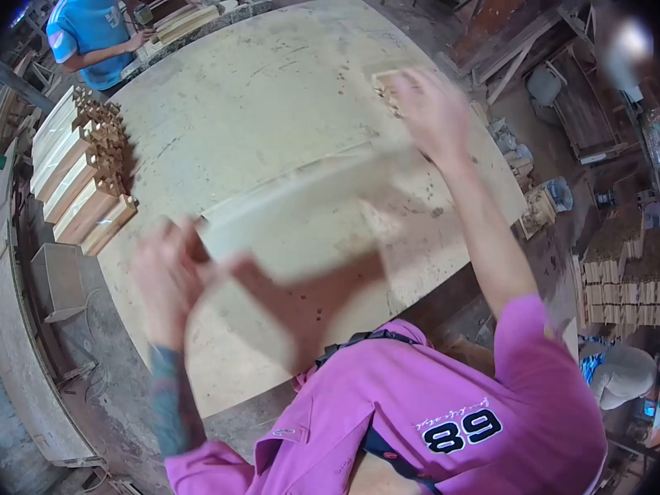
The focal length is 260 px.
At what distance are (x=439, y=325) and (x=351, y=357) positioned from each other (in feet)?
4.394

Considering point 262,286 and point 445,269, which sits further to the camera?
point 445,269

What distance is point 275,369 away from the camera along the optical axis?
53.3 cm

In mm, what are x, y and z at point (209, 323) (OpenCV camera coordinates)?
(-283, 175, 529)

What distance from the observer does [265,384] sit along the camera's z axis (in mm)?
531

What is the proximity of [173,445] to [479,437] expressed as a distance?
13.78 inches

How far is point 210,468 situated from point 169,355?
0.531 feet

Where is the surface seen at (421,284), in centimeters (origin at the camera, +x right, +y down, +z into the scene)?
(22.5, 8.8, 59.3)

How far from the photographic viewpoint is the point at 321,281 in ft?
1.841

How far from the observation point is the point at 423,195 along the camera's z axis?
61.3cm

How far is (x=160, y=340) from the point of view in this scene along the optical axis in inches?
8.53

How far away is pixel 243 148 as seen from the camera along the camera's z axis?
22.25 inches

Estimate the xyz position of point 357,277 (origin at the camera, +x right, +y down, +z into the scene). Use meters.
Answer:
(0.063, 0.067, 0.573)

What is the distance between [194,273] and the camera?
9.50 inches

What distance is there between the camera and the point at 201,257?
0.821 ft

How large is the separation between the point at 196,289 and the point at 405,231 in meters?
0.487

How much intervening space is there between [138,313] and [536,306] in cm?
46.0

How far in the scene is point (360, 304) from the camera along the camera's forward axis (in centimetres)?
57.2

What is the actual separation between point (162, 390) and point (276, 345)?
341 millimetres
